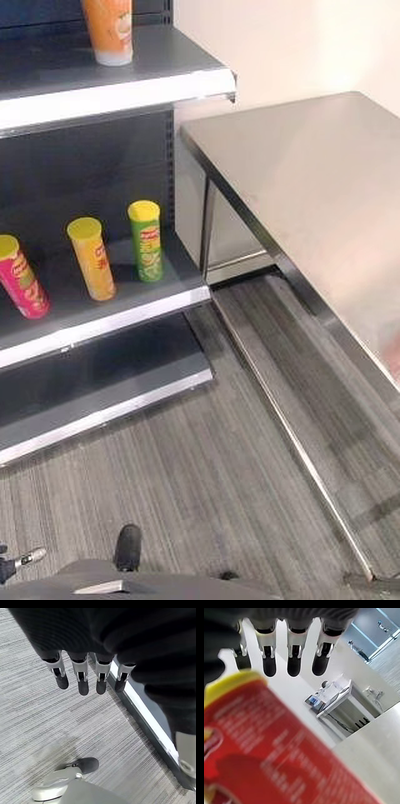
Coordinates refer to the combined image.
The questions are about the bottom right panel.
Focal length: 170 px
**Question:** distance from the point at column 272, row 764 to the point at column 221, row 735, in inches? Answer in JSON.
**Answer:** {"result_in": 1.0}

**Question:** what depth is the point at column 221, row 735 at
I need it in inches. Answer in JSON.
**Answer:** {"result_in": 2.9}

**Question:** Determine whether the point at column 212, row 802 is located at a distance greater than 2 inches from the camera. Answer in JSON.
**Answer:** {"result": true}

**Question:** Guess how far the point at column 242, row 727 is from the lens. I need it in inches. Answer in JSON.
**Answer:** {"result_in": 3.1}

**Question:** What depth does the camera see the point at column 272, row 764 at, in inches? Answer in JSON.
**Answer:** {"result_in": 2.9}

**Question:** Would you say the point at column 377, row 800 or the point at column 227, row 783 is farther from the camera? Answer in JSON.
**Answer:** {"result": "point at column 377, row 800"}

